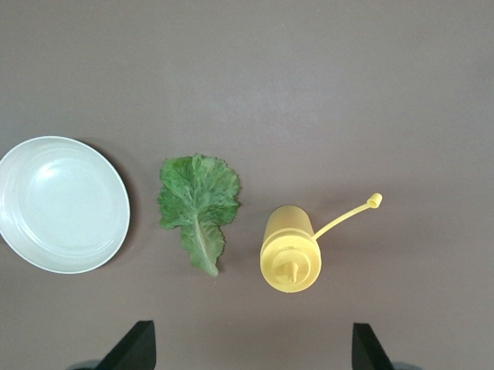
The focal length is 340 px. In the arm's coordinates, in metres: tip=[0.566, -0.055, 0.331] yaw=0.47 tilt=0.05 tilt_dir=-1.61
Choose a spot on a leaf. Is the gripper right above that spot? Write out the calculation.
Leaf: pixel (197, 199)
Going straight down, the gripper lands at: (271, 241)
Offset right in the picture ~ -0.109 m
Offset up in the picture ~ 0.025 m
Picture right, in the arm's axes = (cos(yaw), sin(yaw)) = (cos(0.47), sin(0.47)) = (0.892, 0.453)
Picture up, in the arm's axes = (-sin(yaw), cos(yaw)) = (-0.453, 0.892)
Move = offset right * picture right + offset up * picture up = -0.109 * (0.892, 0.453) + 0.025 * (-0.453, 0.892) = (-0.109, -0.027) m
New position = tip + move = (0.566, -0.055) + (-0.109, -0.027) = (0.457, -0.082) m
Length of the move = sqrt((-0.109)**2 + (-0.027)**2) = 0.112 m
Lined up (within 0.02 m)? 0.112 >= 0.02, so no
